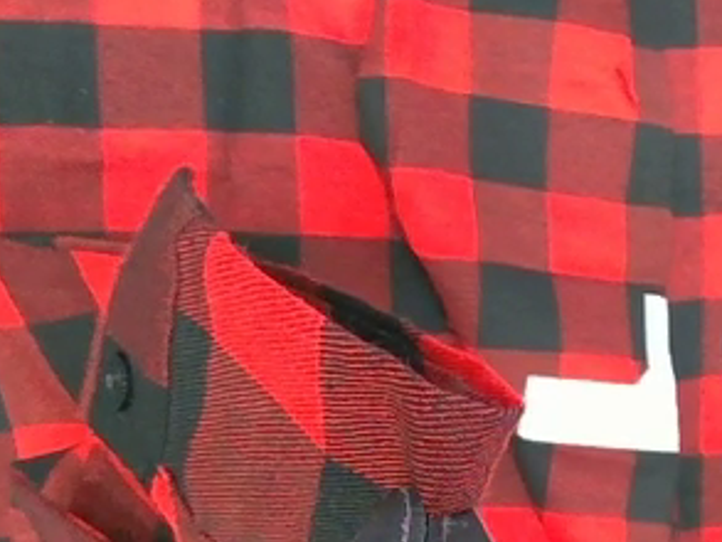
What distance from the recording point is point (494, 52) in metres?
0.419

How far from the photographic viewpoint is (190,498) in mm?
173

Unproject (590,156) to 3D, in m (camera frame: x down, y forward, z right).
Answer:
(-0.050, 0.424, 0.101)

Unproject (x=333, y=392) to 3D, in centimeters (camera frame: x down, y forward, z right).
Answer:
(1.8, 14.5, -0.4)

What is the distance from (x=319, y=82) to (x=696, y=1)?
0.177 meters

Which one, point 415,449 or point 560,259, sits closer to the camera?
point 415,449

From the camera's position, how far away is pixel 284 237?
40.7cm

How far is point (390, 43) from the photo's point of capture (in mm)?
410

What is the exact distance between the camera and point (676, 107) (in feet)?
1.439

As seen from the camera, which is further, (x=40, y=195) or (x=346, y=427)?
(x=40, y=195)

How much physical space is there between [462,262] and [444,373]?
267 millimetres

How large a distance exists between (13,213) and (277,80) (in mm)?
115

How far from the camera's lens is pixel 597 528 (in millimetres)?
407

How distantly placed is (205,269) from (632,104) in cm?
30.8

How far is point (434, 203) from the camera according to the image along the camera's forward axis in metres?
0.406

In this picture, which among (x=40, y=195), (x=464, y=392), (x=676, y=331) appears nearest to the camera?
(x=464, y=392)

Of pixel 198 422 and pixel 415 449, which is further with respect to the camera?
pixel 198 422

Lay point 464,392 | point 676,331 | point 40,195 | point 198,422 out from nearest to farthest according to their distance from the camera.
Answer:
point 464,392
point 198,422
point 40,195
point 676,331

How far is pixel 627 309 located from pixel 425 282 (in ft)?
0.299

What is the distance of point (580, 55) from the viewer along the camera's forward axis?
42.4 cm

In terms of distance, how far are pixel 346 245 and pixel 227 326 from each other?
25.4cm

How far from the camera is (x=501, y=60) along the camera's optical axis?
1.376ft

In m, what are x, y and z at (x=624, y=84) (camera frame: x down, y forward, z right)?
(-0.081, 0.425, 0.115)
